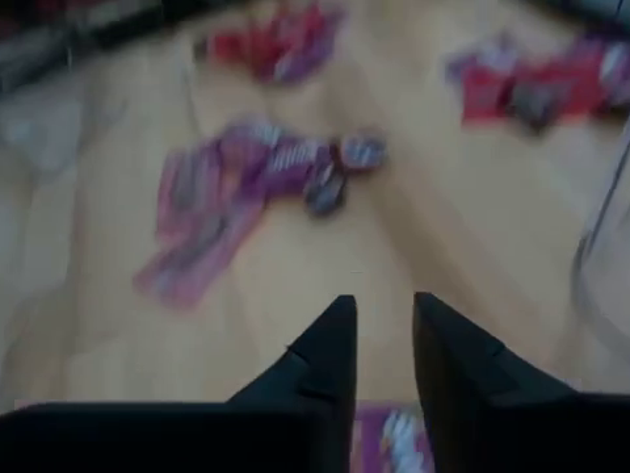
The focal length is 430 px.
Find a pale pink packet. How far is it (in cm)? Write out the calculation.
Pixel: (176, 277)
Edges: (158, 296), (260, 200)
Size in the image = √((260 − 158)² + (296 − 200)²) = 140 px
True size ≈ 10.9 cm
Distance from the camera = focal length × true size ÷ size in the image = 430 × 10.9 ÷ 140 = 33.5 cm
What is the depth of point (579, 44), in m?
0.399
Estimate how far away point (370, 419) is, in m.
0.228
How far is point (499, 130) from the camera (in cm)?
35.3
